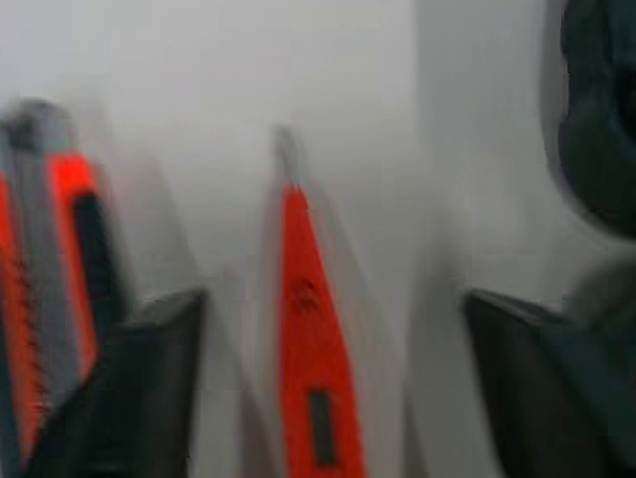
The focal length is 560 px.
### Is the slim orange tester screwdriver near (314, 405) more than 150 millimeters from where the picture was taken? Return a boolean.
False

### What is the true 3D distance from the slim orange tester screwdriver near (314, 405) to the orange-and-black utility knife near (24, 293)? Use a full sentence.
The actual distance between the slim orange tester screwdriver near (314, 405) and the orange-and-black utility knife near (24, 293) is close to 65 millimeters.

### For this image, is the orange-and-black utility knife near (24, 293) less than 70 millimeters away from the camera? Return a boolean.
False

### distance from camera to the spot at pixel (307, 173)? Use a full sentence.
The spot at pixel (307, 173) appears at a camera distance of 136 millimeters.

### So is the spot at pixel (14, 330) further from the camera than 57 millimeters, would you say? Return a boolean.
True

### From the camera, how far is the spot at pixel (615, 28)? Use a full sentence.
Seen from the camera, the spot at pixel (615, 28) lies at a depth of 135 millimeters.

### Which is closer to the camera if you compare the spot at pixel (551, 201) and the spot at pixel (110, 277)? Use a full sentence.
Of the spot at pixel (551, 201) and the spot at pixel (110, 277), the one in front from the camera's view is the spot at pixel (110, 277).

